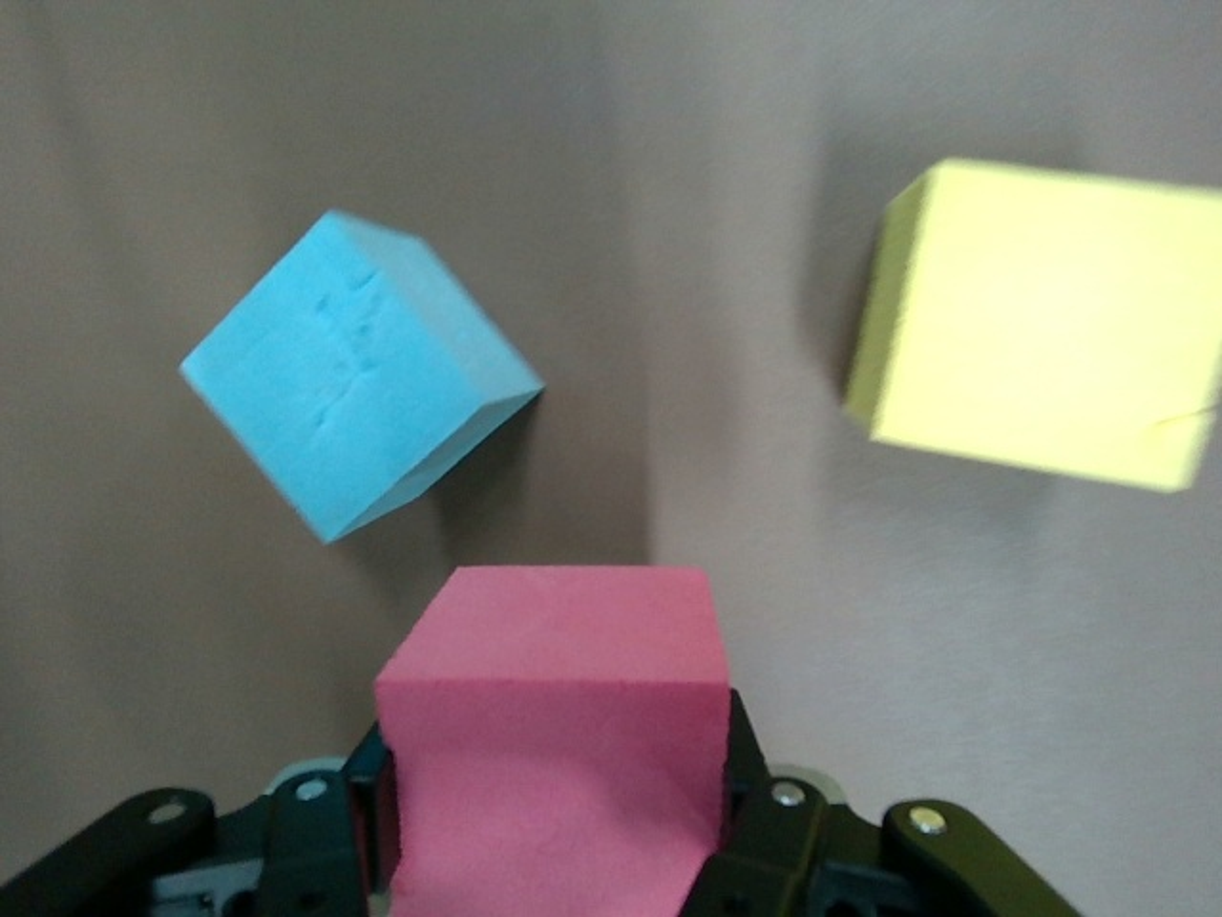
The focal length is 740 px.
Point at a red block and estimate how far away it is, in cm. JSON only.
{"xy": [554, 698], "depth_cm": 12.0}
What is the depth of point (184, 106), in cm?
24.1
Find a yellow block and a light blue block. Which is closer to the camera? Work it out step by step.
Yellow block: at (1041, 329), depth ≈ 15.3 cm
Light blue block: at (358, 371), depth ≈ 18.5 cm
Depths: 15.3 < 18.5
Answer: yellow block
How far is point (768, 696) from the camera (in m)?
0.24
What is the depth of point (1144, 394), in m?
0.15
